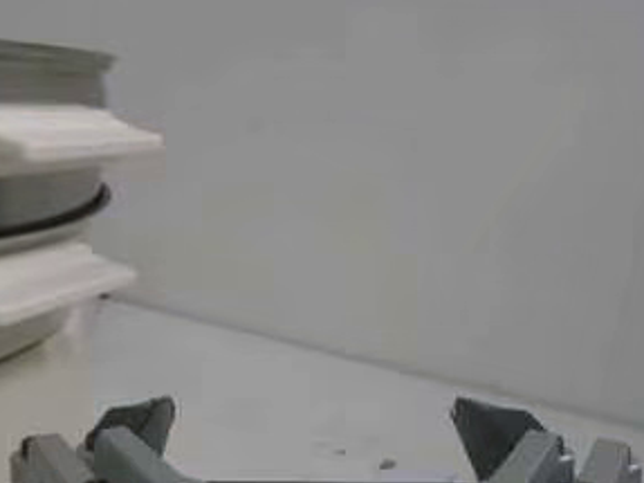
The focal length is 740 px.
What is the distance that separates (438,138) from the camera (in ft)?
1.827

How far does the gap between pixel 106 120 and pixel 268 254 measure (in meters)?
0.329

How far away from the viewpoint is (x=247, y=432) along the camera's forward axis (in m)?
0.465

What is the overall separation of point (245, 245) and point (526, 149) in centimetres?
23.7

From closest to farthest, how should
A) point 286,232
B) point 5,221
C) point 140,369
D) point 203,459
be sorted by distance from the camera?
point 5,221 < point 203,459 < point 140,369 < point 286,232

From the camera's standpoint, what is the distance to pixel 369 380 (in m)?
0.564

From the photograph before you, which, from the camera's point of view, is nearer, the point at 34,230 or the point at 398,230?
the point at 34,230

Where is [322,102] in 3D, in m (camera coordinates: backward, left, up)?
(-0.581, 0.001, 0.110)

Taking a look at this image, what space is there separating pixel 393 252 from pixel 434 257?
32mm

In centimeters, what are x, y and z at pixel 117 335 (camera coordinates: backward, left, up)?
(-58.5, 16.5, -7.6)

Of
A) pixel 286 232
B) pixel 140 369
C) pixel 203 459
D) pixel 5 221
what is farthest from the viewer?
pixel 286 232

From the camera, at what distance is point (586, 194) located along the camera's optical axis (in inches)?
20.88

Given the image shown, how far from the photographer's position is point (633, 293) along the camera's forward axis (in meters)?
0.533

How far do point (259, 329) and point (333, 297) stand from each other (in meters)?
0.073

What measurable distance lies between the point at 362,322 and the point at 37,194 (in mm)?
349

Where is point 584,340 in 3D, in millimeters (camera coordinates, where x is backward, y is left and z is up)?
(-549, -192, -72)

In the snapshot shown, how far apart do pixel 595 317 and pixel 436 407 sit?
133 millimetres

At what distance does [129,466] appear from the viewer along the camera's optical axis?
0.158 metres

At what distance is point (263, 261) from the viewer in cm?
61.7

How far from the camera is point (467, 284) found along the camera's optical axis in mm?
568

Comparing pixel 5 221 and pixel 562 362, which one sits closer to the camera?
pixel 5 221

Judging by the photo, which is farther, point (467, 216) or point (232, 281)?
point (232, 281)

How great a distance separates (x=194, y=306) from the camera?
2.113 ft
